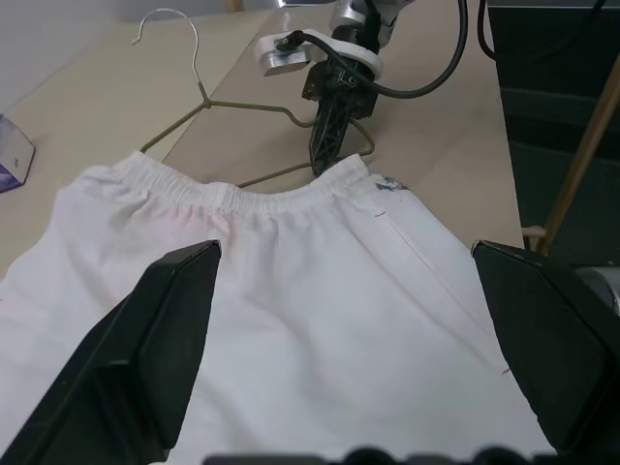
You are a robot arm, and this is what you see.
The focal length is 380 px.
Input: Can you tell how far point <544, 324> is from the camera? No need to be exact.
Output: 3 inches
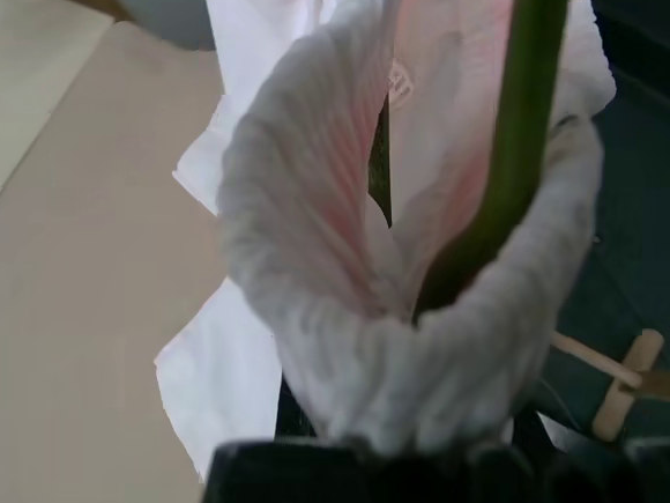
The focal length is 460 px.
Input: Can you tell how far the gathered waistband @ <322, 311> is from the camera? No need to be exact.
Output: 3 inches
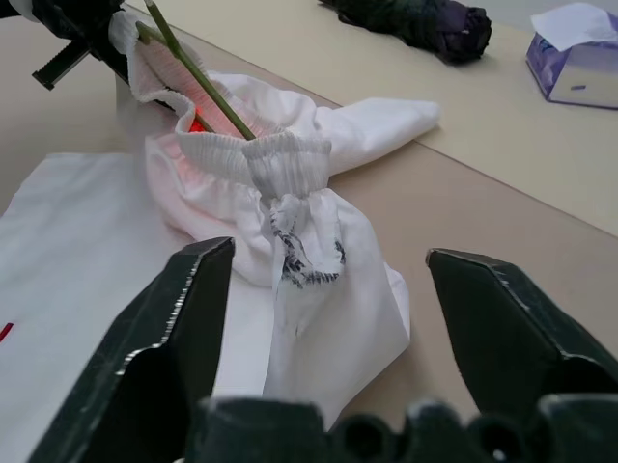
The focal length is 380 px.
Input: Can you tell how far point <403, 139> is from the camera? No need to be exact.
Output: 13 inches
